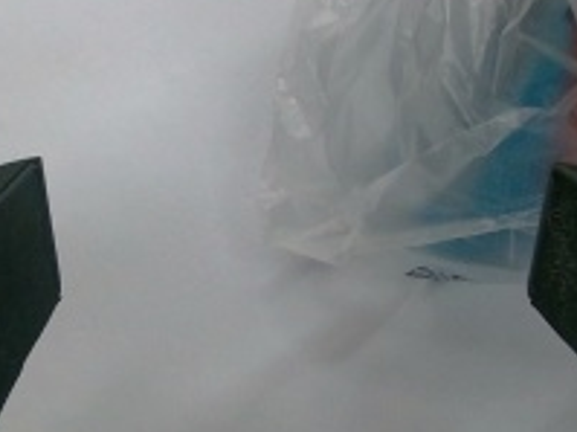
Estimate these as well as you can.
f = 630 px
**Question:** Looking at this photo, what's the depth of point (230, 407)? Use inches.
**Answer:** Approximately 6.3 inches.

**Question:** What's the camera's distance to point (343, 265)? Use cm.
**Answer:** Approximately 18.9 centimetres.

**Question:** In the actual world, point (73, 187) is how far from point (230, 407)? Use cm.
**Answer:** Approximately 8.8 centimetres.

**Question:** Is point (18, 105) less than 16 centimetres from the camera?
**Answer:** No.

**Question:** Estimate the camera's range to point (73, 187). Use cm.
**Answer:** Approximately 19.8 centimetres.

